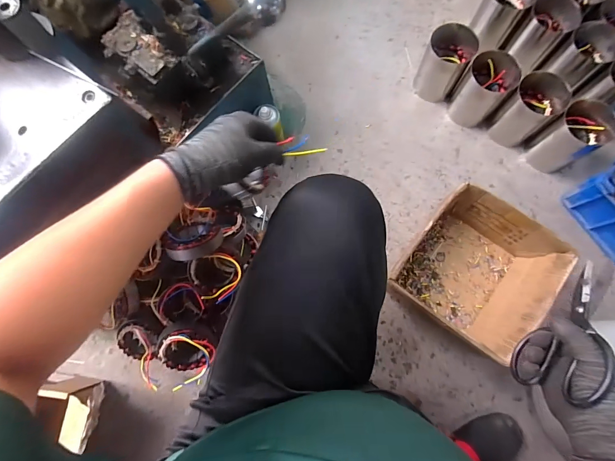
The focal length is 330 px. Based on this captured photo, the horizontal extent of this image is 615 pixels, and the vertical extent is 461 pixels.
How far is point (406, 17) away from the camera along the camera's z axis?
3.288 ft

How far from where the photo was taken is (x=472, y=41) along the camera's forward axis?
2.669 ft

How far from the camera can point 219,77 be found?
673 millimetres

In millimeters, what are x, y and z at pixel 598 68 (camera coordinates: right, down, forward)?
(733, -407, 803)

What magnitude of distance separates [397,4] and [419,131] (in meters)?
0.439

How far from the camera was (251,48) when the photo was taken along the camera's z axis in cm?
99.4

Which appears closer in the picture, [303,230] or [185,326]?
[303,230]

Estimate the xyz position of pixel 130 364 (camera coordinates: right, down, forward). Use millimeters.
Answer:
(-431, 325, 805)

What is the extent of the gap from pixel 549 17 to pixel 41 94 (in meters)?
1.138

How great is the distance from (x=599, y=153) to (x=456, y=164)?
46.3 centimetres

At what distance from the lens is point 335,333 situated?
37.6cm

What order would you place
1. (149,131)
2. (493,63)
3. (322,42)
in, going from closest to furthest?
(149,131), (493,63), (322,42)

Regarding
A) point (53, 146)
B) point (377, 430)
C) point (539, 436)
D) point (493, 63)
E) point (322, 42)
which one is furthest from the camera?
point (322, 42)

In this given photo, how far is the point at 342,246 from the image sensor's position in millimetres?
364

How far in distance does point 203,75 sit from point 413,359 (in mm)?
778

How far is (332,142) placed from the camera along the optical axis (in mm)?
917

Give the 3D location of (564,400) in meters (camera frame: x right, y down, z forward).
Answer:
(0.294, 0.195, 0.371)

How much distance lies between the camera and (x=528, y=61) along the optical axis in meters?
0.908

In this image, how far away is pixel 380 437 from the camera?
0.324 meters

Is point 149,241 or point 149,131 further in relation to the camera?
point 149,131

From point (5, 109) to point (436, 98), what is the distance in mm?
958

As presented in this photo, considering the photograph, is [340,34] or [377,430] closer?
[377,430]

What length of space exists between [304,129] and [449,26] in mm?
440
